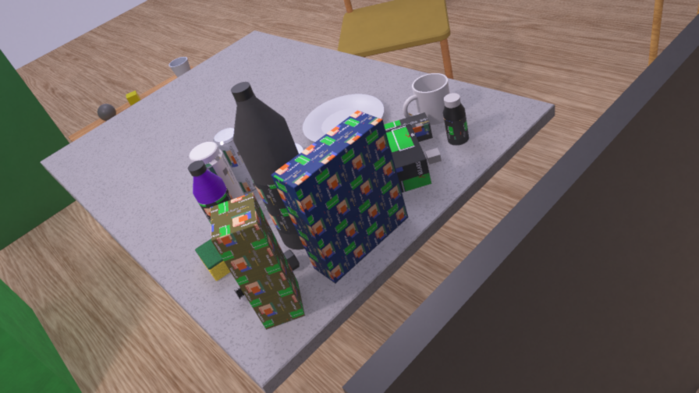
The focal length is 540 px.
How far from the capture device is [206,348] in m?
1.777

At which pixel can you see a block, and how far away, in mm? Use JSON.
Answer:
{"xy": [433, 156], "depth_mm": 1036}

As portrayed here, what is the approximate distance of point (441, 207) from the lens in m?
0.950

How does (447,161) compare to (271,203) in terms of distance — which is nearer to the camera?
(271,203)

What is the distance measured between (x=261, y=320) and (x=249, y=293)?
0.064 meters

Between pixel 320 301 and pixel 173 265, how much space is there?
32.8 centimetres

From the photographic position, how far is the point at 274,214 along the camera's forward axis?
3.002 ft

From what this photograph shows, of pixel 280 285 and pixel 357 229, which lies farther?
pixel 357 229

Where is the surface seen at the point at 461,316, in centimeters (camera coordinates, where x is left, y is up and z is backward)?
(-6.4, -6.8, -30.9)

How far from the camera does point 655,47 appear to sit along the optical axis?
2.058 m

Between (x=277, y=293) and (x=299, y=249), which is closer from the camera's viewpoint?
(x=277, y=293)

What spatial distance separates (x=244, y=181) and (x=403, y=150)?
1.109 feet

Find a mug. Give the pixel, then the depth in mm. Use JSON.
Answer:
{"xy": [430, 99], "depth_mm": 1100}

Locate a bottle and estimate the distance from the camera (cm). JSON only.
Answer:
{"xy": [455, 120], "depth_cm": 102.9}

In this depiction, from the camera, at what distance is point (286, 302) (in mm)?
821

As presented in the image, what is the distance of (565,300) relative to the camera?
421mm

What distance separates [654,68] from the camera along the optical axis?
421 millimetres

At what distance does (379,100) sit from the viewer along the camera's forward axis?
1.235m

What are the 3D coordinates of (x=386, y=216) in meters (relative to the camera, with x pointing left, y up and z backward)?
(-0.062, -0.033, -0.910)

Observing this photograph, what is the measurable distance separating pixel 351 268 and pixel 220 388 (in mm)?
970

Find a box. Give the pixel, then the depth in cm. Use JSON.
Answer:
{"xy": [408, 158], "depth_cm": 97.9}
